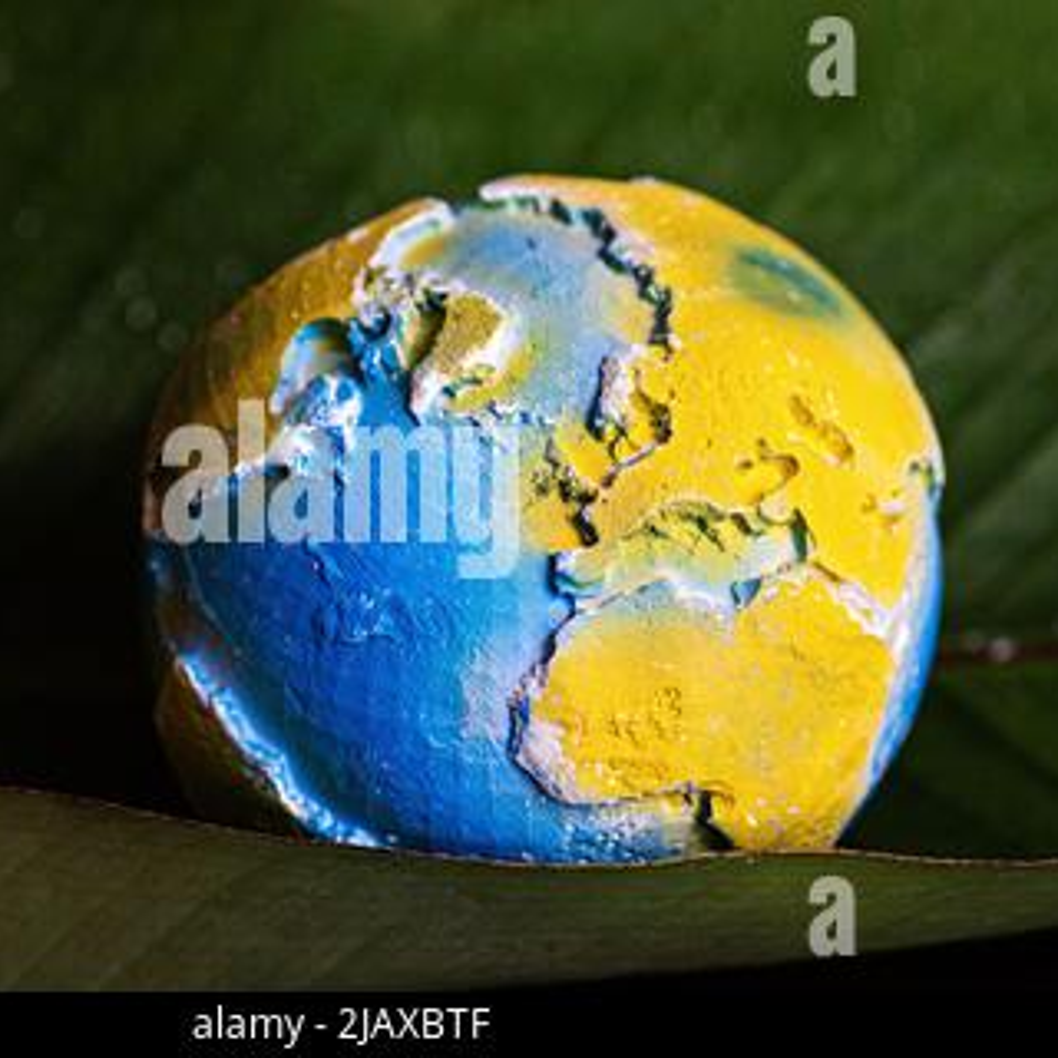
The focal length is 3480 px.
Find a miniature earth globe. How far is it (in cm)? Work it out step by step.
Location: (543, 533)
Edge pixels: (153, 560), (934, 514)
Size in the image = √((934 − 153)² + (560 − 514)²) = 782 px
Real size ≈ 5.9 cm
Depth = focal length × real size ÷ size in the image = 3480 × 5.9 ÷ 782 = 26.3 cm
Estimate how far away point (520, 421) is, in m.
0.259
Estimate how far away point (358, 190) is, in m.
0.334
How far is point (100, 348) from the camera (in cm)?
33.0
